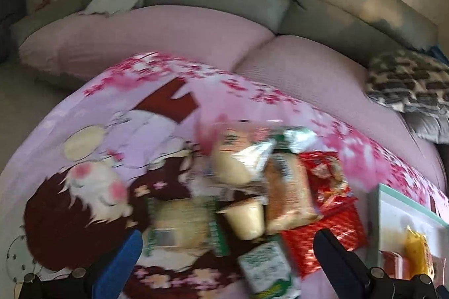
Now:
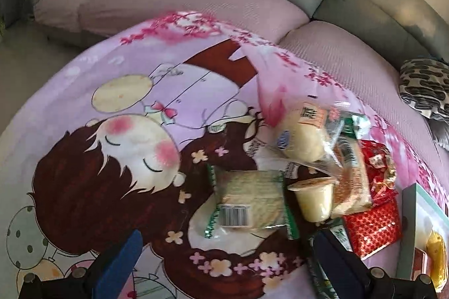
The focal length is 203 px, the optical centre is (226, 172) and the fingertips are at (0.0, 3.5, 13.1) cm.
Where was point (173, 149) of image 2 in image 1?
[122, 186]
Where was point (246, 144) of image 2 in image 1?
[182, 175]
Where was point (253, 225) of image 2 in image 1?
[181, 245]
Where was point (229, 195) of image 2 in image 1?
[160, 221]
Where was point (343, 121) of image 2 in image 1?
[274, 139]
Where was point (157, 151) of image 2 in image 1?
[110, 189]
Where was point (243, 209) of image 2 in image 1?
[171, 232]
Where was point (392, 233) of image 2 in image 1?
[351, 241]
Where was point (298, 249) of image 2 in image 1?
[232, 265]
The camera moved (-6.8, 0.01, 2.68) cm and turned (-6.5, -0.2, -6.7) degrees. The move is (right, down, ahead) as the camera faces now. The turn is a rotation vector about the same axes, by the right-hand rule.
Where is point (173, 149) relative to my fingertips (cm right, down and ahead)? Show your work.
Match in image 1: (122, 186)
Lens distortion: too large to triangulate
Estimated depth ≈ 18.0 cm
Right of the camera = (x − centre x) × depth ÷ focal length = (173 − 226) × 18.0 ÷ 203 = -4.7 cm
Down from the camera = (y − centre y) × depth ÷ focal length = (149 − 172) × 18.0 ÷ 203 = -2.0 cm
Offset = (right, down, depth) − fingertips = (-4.7, -2.0, 18.0) − (0.0, 3.5, 13.1) = (-4.7, -5.5, 4.9) cm
Between the fingers? no
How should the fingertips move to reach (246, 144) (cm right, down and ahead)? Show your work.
Match in image 1: (182, 175)
Lens distortion: small
With the camera's turn undone = (182, 175) rotated by (6.5, 0.2, 6.7) degrees = (184, 147)
Parallax in x = 184 − 246 = -62 px
Pixels from centre = 184 − 226 = -42 px
Depth = (focal length × move right − pixels from centre × move ahead) ÷ parallax = (203 × (-6.8) − (-42) × 2.68) ÷ (-62) = (-1380.4 − (-112.56)) ÷ (-62) = -1267.84 ÷ (-62) = 20.4 cm
Right of the camera = (x − centre x) × depth ÷ focal length = (246 − 226) × 20.4 ÷ 203 = 2.0 cm
Down from the camera = (y − centre y) × depth ÷ focal length = (144 − 172) × 20.4 ÷ 203 = -2.8 cm
Offset = (right, down, depth) − fingertips = (2.0, -2.8, 20.4) − (0.0, 3.5, 13.1) = (2.0, -6.3, 7.3) cm
Between the fingers? no
